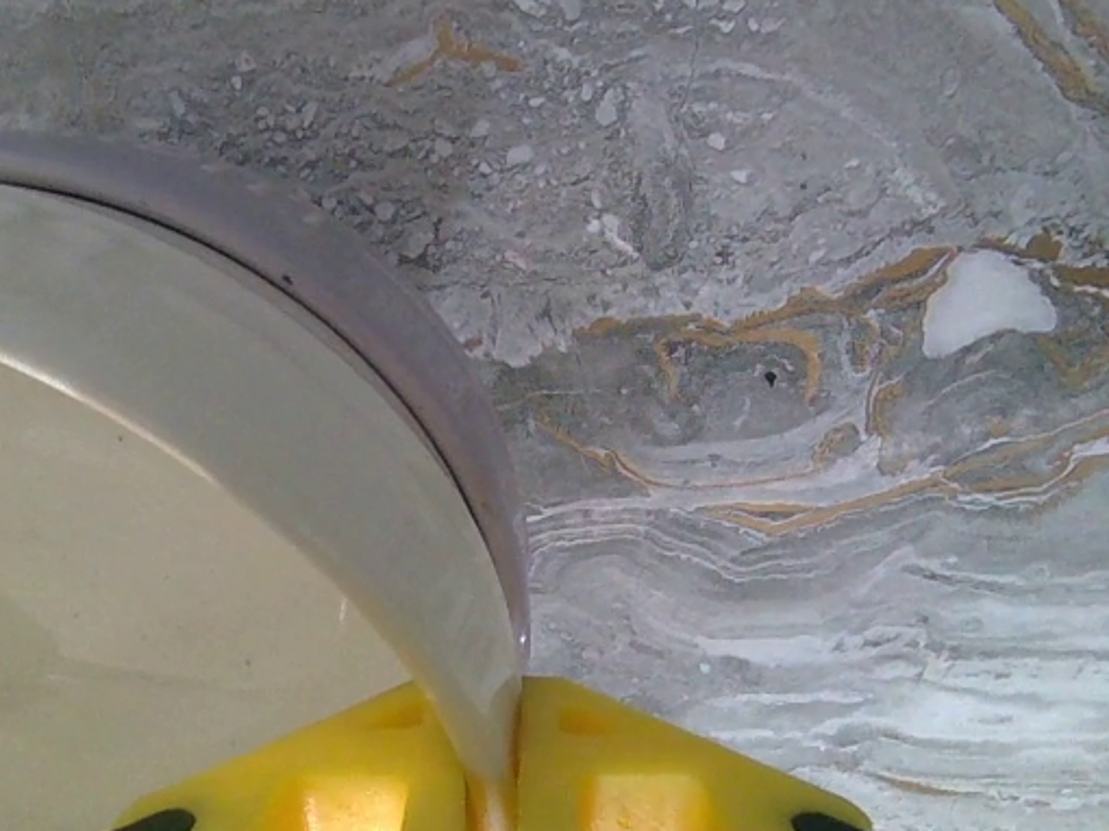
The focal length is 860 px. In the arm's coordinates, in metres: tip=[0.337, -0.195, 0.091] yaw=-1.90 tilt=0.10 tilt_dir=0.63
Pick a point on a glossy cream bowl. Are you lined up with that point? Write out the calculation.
Glossy cream bowl: at (133, 494)
Spot straight below the gripper: (525, 444)
Offset right in the image ≈ -0.056 m
Offset up in the image ≈ 0.009 m (as if seen from straight overhead; perspective puts the point's pixel below the landing spot)
Image right, in the arm's axes = (cos(yaw), sin(yaw)) = (cos(-1.90), sin(-1.90)) = (-0.323, -0.946)
Image up, in the arm's axes = (-sin(yaw), cos(yaw)) = (0.946, -0.323)
Move = offset right * image right + offset up * image up = -0.056 * (-0.323, -0.946) + 0.009 * (0.946, -0.323) = (0.027, 0.050) m
New position = tip + move = (0.337, -0.195) + (0.027, 0.050) = (0.364, -0.145) m
Length of the move = sqrt(0.027^2 + 0.050^2) = 0.057 m
Lined up (within 0.02 m)? 0.057 >= 0.02, so no
